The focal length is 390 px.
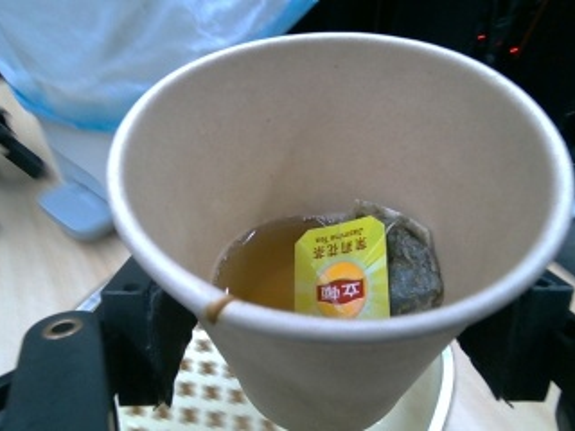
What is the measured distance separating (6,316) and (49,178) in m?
0.160

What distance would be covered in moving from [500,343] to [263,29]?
0.213 m

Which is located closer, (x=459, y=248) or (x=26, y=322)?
(x=459, y=248)

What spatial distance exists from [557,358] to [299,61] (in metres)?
0.081

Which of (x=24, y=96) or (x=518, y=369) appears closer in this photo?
(x=518, y=369)

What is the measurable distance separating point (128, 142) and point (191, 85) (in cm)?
2.2

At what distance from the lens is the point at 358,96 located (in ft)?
0.318

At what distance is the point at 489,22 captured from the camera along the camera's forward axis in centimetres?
165.1

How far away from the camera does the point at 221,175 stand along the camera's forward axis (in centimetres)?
10.1

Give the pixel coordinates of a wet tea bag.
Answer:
[412,264]

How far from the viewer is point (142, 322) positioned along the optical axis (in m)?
0.069

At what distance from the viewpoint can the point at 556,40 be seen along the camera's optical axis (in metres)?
1.592

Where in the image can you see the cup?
[335,216]

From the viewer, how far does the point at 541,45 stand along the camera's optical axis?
5.592 ft

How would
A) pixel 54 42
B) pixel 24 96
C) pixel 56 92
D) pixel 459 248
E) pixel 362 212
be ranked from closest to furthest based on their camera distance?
pixel 459 248 < pixel 362 212 < pixel 54 42 < pixel 56 92 < pixel 24 96

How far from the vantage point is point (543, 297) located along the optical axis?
0.225 feet

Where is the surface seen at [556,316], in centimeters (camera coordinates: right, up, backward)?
(4.8, -1.8, -7.0)

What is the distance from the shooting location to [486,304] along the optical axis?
0.047 metres

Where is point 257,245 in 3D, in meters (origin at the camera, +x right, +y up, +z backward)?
(-0.010, -0.010, -0.129)
